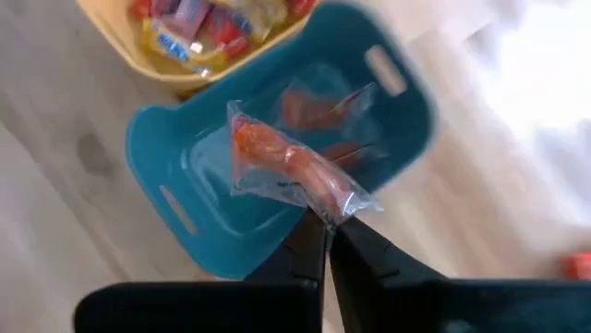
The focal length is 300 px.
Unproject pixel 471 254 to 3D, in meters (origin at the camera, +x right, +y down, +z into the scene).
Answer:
(0.134, 0.068, 0.234)

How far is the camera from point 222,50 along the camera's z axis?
20.2 centimetres

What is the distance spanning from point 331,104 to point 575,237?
0.236 m

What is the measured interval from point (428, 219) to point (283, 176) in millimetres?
171

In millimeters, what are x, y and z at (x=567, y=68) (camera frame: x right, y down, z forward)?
(236, -87, 263)

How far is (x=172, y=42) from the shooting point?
0.194 meters

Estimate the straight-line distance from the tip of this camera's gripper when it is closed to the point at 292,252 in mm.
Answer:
40

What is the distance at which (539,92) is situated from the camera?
0.842 feet

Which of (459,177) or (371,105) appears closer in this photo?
(371,105)

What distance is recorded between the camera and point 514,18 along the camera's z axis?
0.260 meters

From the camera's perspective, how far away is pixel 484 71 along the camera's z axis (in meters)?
0.251

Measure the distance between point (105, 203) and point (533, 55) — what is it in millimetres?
360

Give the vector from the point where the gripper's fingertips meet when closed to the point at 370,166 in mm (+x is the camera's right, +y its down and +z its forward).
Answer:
(33, -19, 78)

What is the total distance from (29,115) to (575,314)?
0.894 ft

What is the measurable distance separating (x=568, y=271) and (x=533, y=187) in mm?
74

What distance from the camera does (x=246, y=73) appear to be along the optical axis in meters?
0.183

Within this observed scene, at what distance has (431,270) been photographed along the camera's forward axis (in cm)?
6.2

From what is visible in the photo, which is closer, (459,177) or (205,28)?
(205,28)

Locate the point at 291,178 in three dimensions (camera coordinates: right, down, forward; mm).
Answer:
(-3, 4, 100)

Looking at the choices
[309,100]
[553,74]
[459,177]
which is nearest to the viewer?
[309,100]

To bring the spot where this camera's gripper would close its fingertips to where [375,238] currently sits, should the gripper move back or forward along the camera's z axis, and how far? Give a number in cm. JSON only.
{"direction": "back", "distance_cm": 3.0}

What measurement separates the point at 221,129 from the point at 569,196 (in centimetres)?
29.0

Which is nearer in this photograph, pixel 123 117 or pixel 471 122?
pixel 123 117

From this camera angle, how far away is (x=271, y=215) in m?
0.205

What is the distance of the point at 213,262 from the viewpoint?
0.491 feet

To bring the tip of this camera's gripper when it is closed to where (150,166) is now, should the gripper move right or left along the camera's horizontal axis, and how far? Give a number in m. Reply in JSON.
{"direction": "left", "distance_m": 0.089}

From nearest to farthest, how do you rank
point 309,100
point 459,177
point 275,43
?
point 275,43 → point 309,100 → point 459,177
